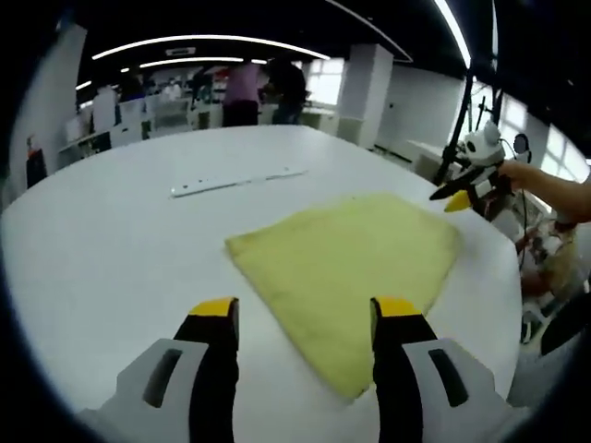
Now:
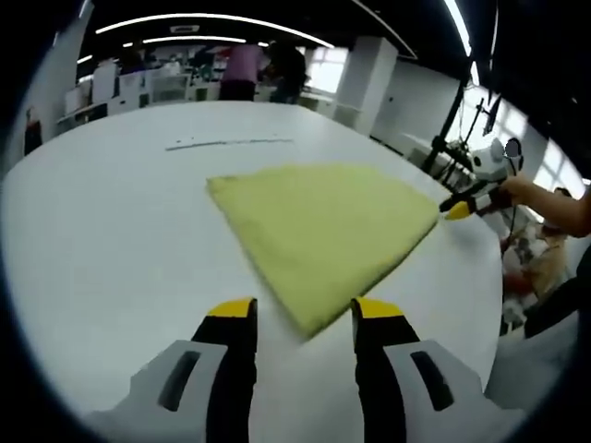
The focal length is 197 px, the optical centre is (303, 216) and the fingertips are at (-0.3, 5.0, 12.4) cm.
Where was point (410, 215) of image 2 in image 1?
[434, 251]
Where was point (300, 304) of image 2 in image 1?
[331, 365]
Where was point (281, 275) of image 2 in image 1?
[311, 340]
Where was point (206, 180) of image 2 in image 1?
[224, 241]
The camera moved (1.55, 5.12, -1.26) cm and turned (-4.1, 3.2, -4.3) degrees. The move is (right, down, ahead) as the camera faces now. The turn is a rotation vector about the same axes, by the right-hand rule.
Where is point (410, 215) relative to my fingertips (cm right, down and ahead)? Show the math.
Match in image 1: (434, 251)
Lens distortion: too large to triangulate
Depth ≈ 29.9 cm
Right of the camera ≈ 18.1 cm
Down from the camera ≈ -0.2 cm
From the fingertips = (right, down, depth) − fingertips = (18.1, -0.2, 29.9) − (-0.3, 5.0, 12.4) = (18.4, -5.2, 17.5) cm
Between the fingers? no
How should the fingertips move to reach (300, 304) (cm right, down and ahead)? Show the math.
Match in image 1: (331, 365)
Lens distortion: too large to triangulate
Depth ≈ 13.7 cm
Right of the camera ≈ -0.3 cm
Down from the camera ≈ 6.6 cm
From the fingertips = (right, down, depth) − fingertips = (-0.3, 6.6, 13.7) − (-0.3, 5.0, 12.4) = (0.0, 1.6, 1.3) cm
Between the fingers? maybe
